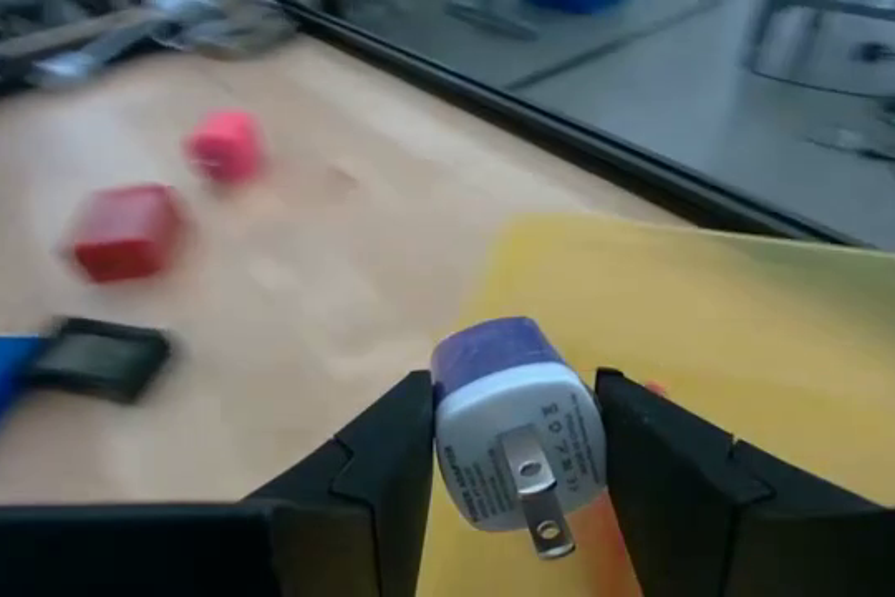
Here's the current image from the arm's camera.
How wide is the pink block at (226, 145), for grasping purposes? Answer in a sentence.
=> For the pink block at (226, 145), the width is 53 mm.
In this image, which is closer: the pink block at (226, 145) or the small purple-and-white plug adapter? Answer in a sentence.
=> When the pink block at (226, 145) and the small purple-and-white plug adapter are compared by distance to the camera, the closer is the small purple-and-white plug adapter.
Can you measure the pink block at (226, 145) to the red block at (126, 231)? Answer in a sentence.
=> The Euclidean distance from the pink block at (226, 145) to the red block at (126, 231) measures 93 mm.
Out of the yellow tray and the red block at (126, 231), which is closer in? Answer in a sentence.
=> Looking at the yellow tray and the red block at (126, 231), what sits nearer the lens is the yellow tray.
